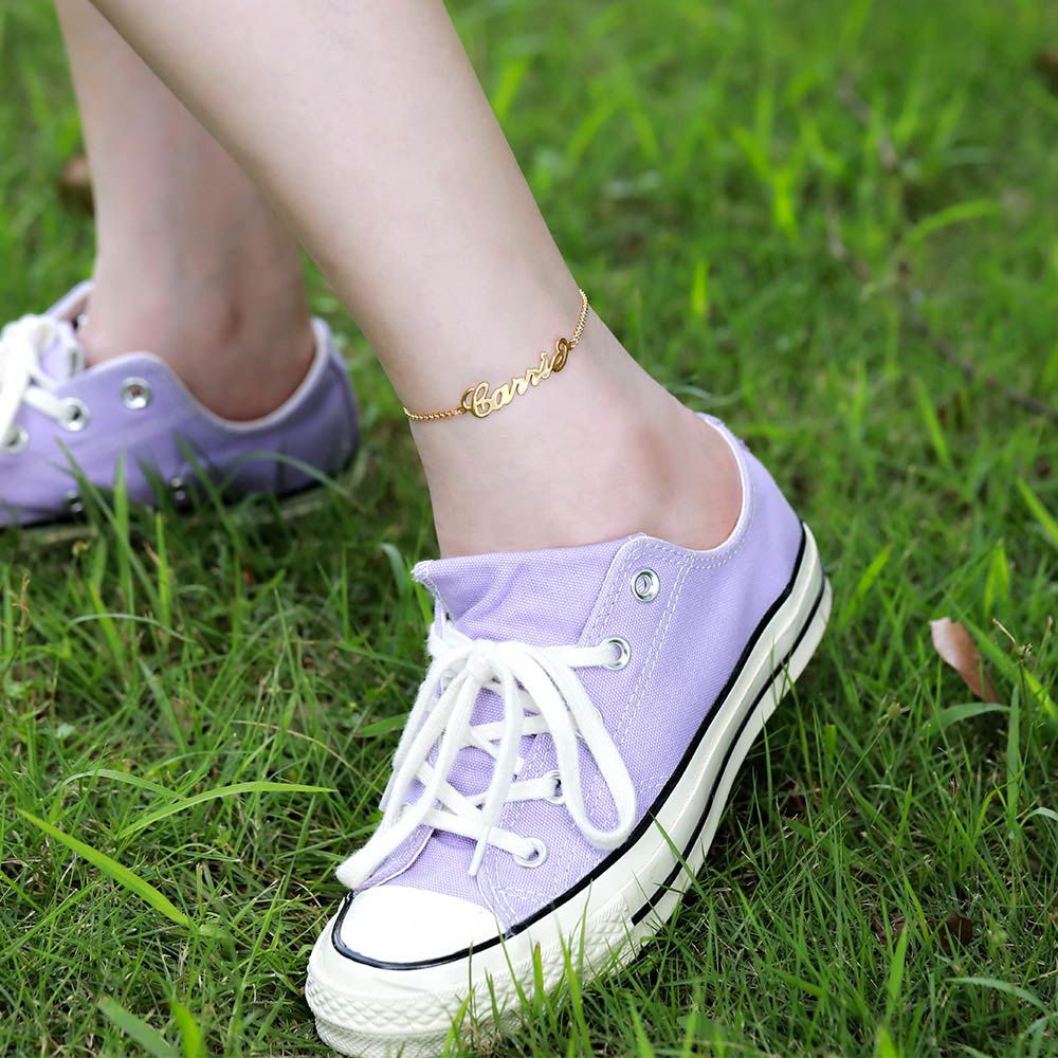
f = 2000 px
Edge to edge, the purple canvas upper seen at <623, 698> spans 103 mm.
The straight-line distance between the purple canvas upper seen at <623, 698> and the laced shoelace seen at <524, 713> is 35 mm.
